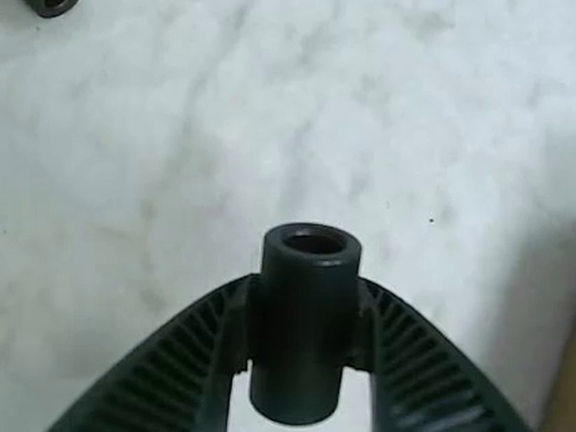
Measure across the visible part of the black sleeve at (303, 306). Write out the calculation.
True size ≈ 4.1 cm
Endpoints: (300, 425), (306, 224)
Size in pixels = √((306 - 300)² + (425 - 224)²) = 201 px
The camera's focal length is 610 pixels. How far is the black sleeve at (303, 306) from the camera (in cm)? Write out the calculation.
Distance = focal length · true size / size in pixels = 610 · 4.1 / 201 = 12.4 cm
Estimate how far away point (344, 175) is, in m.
0.19
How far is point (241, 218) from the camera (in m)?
0.18
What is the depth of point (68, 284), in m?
0.16
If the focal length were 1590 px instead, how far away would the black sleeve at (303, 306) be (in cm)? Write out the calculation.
Distance = focal length · true size / size in pixels = 1590 · 4.1 / 201 = 32.4 cm
